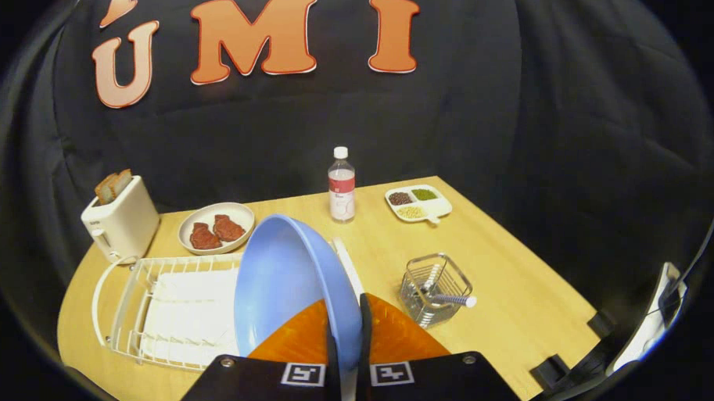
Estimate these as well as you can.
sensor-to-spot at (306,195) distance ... 27.7in.
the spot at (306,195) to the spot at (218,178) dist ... 10.5in.
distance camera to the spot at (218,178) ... 25.9in.
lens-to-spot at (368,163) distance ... 30.3in.
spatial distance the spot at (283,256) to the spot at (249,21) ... 25.7in.
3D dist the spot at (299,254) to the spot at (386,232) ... 14.0in.
